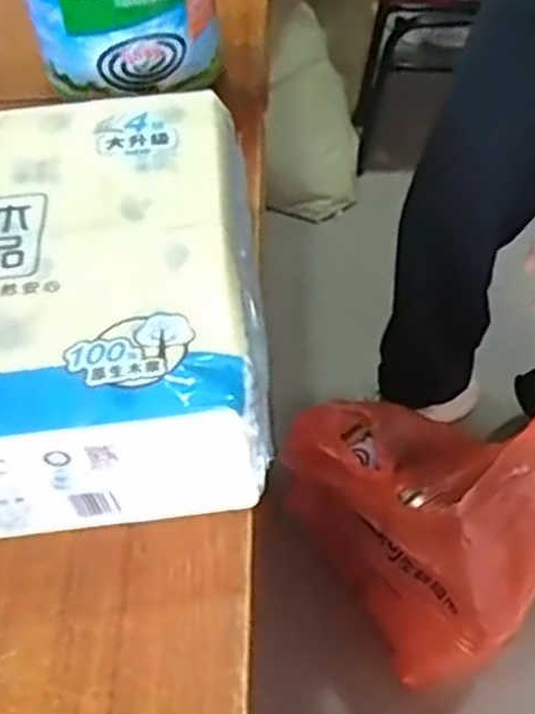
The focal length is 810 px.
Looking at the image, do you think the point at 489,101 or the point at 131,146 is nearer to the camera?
the point at 131,146

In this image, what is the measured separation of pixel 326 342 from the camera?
1.392 m

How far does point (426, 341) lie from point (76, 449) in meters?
0.719

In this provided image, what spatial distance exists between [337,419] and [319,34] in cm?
84.7

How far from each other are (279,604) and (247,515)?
620mm

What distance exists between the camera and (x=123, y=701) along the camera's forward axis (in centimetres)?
37.9

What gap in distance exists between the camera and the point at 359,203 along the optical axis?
1501 millimetres

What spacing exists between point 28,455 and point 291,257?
1.057 metres

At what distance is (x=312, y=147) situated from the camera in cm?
145.7

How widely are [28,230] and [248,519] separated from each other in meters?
0.202

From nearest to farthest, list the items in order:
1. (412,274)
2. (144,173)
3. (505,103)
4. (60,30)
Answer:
(144,173) → (60,30) → (505,103) → (412,274)

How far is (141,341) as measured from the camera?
0.409 m

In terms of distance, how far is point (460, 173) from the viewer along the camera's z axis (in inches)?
35.45

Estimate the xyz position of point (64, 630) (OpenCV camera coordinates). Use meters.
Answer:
(-0.101, 0.136, 0.406)

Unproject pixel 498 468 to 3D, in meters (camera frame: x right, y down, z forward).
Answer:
(0.196, 0.095, 0.671)

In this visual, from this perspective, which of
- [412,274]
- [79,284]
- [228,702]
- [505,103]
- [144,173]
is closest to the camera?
[228,702]

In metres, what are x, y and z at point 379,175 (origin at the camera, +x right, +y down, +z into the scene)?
(0.211, -0.337, 1.532)

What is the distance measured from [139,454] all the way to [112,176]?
0.185 metres

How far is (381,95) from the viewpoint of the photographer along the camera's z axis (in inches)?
59.16

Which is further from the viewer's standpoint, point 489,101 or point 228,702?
point 489,101

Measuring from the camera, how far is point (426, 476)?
3.248 ft

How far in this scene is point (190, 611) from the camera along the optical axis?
405 millimetres

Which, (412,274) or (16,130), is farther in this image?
(412,274)
